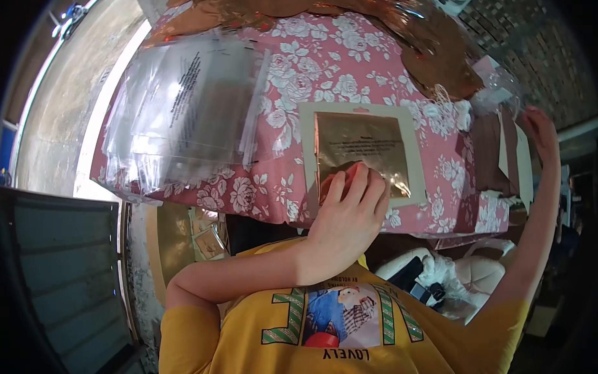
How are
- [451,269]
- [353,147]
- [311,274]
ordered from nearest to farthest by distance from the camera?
[311,274], [353,147], [451,269]

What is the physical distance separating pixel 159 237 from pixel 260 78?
0.77 metres

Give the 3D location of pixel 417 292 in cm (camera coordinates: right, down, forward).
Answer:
(42.8, 39.0, 56.2)

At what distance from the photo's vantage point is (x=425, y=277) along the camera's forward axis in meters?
0.59

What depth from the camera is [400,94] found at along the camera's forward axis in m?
0.30

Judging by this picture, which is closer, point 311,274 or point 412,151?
point 311,274

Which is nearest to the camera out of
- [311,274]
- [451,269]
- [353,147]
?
[311,274]

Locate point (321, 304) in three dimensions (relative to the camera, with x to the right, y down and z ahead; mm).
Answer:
(24, 131, 193)

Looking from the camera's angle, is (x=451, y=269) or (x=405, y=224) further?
(x=451, y=269)

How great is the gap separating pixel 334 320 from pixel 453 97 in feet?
1.52

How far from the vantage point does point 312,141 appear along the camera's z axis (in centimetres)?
26.7

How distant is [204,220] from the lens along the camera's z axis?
957mm

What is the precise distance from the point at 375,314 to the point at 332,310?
50mm

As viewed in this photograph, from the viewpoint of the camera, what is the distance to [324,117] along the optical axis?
270 millimetres

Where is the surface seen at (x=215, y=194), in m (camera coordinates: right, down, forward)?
(-0.110, 0.011, 0.248)

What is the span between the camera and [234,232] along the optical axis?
3.764 ft

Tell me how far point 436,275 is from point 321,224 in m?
0.70

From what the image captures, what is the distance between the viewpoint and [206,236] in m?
0.96

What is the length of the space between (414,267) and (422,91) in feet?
1.95

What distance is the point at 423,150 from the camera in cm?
29.1

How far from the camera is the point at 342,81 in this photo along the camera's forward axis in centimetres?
28.5

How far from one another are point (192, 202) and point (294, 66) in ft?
0.83
